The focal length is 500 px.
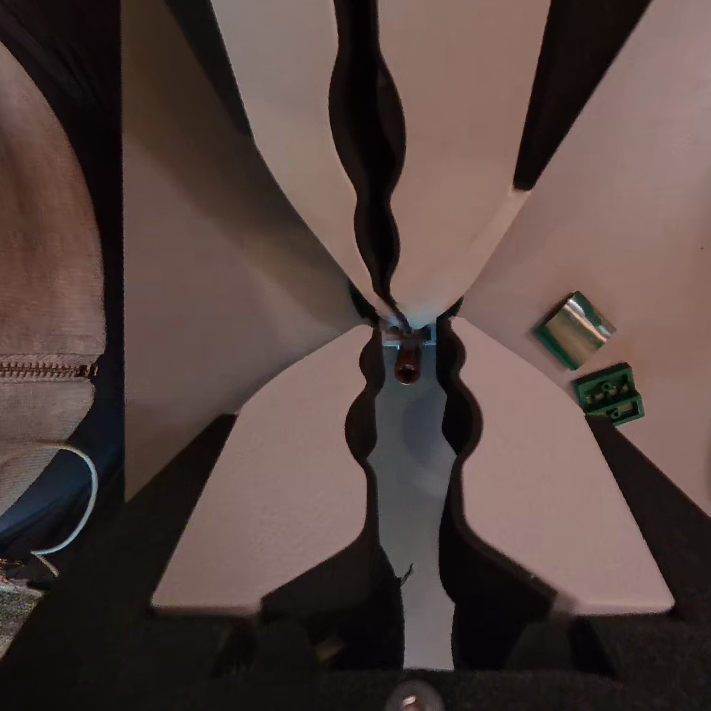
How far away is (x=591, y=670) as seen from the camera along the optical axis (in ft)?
0.185

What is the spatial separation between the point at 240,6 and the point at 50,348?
0.171 m

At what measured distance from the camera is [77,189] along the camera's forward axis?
231 mm

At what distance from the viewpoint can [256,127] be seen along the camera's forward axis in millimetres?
106

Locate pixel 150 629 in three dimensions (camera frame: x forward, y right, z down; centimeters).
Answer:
(6.3, -2.4, 3.3)

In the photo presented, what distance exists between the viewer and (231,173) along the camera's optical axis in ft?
0.488

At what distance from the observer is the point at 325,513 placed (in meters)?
0.075

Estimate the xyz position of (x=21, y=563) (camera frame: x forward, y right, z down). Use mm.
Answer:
(314, -187, 121)

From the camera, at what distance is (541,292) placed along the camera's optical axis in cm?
13.9

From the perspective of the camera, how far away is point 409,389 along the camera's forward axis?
150mm

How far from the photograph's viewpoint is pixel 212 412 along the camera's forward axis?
0.162 m

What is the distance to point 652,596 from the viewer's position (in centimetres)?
5.8

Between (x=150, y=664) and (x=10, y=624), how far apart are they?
131.1 cm

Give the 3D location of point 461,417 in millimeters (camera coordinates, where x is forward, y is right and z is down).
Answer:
(97, 22, 12)
